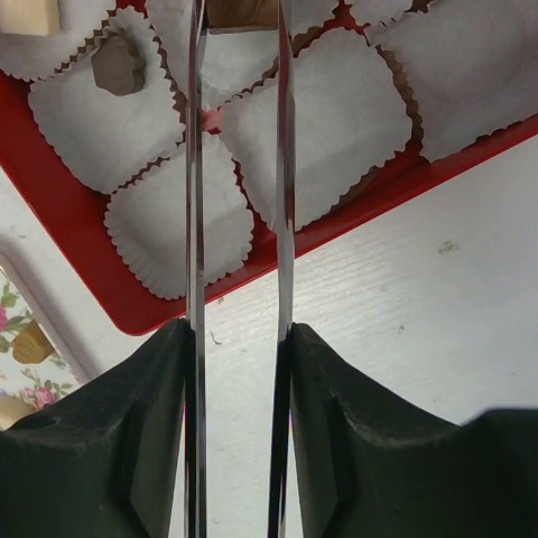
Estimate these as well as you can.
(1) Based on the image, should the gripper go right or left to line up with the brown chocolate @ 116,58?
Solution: left
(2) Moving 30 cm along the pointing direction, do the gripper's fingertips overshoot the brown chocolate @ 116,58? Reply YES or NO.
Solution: YES
